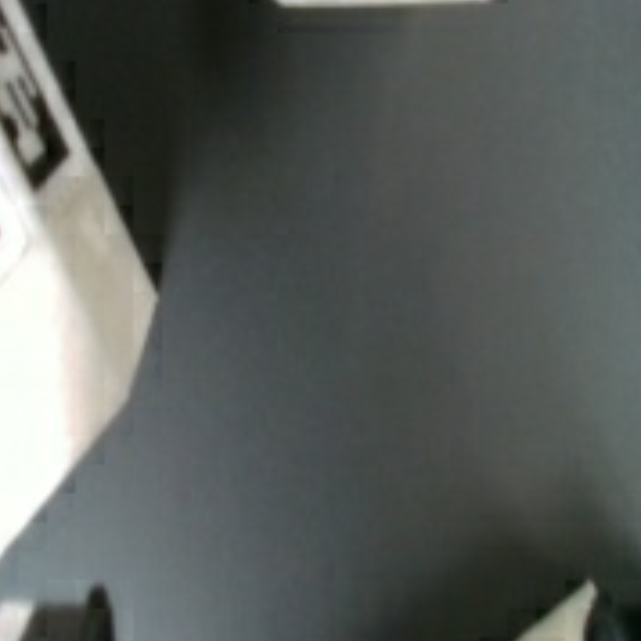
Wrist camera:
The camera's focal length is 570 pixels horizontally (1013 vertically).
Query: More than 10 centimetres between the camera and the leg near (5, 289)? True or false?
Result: false
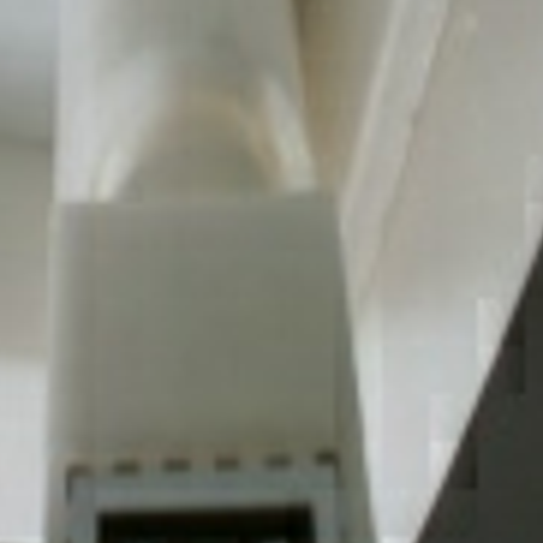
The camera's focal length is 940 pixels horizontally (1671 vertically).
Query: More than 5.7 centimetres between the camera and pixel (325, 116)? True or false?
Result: true
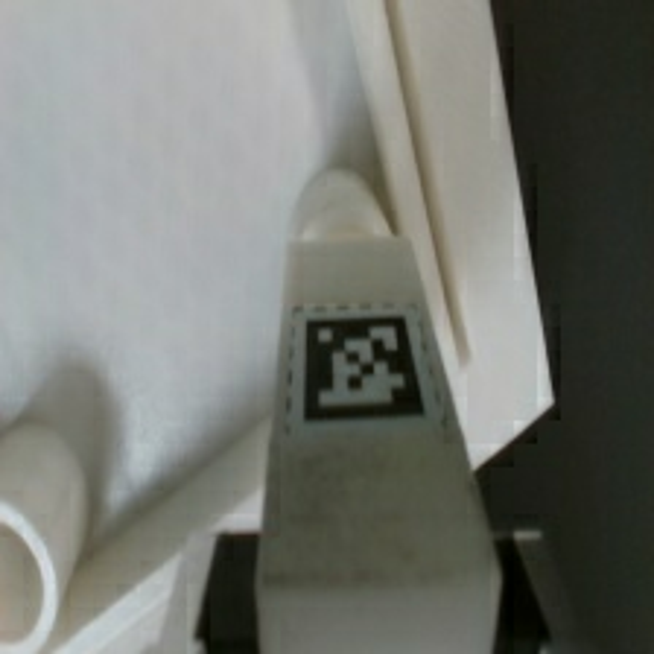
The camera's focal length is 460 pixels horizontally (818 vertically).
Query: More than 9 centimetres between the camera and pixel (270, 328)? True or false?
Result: true
